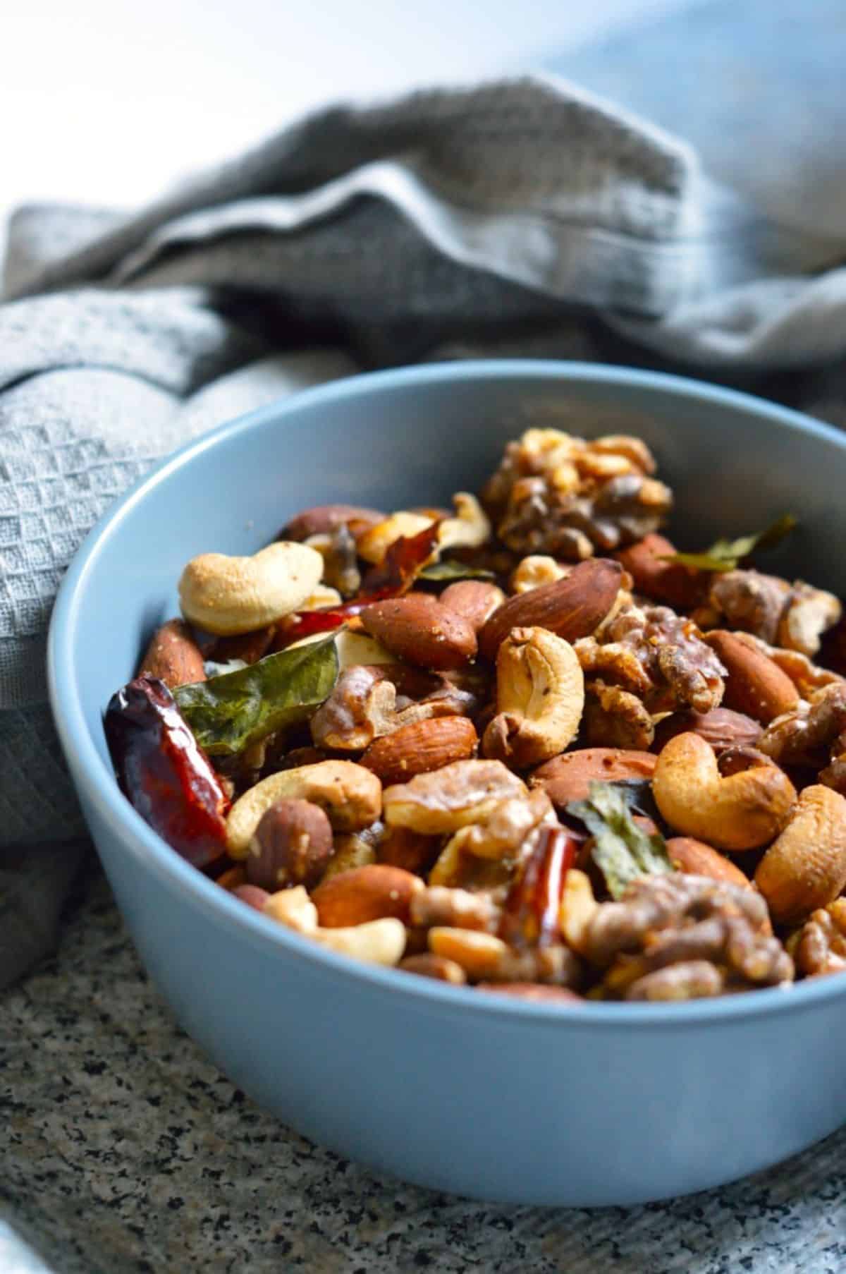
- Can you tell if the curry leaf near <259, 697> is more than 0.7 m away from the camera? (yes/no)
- no
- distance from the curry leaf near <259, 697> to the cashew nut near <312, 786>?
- I get 0.029 m.
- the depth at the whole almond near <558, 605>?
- Maybe 0.355 m.
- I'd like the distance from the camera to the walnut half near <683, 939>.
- The walnut half near <683, 939> sits about 0.296 m away.
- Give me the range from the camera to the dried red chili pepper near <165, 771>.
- Close to 0.325 m.
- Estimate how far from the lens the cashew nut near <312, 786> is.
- Depth: 0.320 m.
